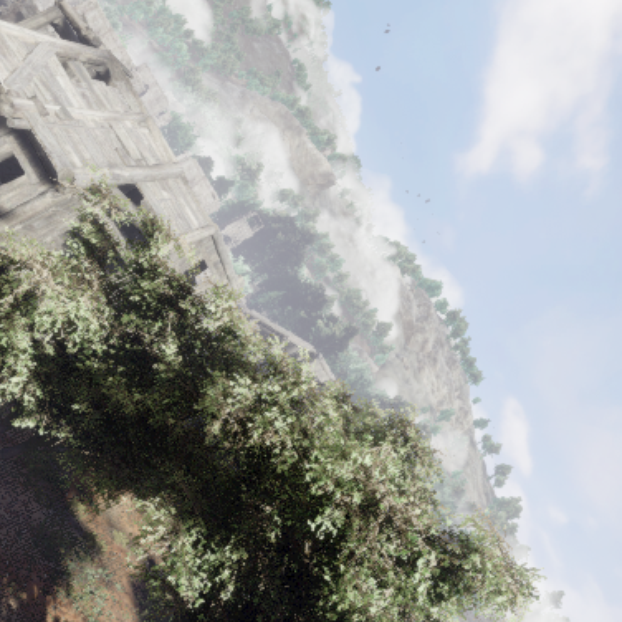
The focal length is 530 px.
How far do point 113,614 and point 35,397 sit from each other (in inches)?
264

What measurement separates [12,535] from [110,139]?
12624 mm

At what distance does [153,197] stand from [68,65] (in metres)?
5.46

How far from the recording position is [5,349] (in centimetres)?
945

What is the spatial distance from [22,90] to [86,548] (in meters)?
12.9

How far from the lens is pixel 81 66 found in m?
19.2

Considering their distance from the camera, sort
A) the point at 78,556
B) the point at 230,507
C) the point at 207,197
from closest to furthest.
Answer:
the point at 230,507 → the point at 78,556 → the point at 207,197

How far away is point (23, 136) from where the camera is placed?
16118 mm

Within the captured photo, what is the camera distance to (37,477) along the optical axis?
1528 centimetres

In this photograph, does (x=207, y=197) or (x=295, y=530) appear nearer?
(x=295, y=530)

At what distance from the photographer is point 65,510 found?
15298 mm

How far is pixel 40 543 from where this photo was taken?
12.5m

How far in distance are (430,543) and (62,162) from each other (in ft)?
46.7

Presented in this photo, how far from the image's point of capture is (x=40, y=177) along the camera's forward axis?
1613cm

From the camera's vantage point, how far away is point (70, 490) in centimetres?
1646

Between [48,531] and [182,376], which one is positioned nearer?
[182,376]

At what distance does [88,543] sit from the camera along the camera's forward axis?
1420 centimetres

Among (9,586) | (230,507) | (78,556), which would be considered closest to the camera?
(230,507)

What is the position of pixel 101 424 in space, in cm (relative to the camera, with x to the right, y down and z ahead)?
(-398, 223, 994)

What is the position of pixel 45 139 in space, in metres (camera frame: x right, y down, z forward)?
(-7.33, -4.55, 15.63)

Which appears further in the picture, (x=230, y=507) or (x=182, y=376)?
(x=182, y=376)

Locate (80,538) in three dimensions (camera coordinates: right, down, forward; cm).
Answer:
(-650, 647, 1423)

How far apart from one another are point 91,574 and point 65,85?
14.6 metres
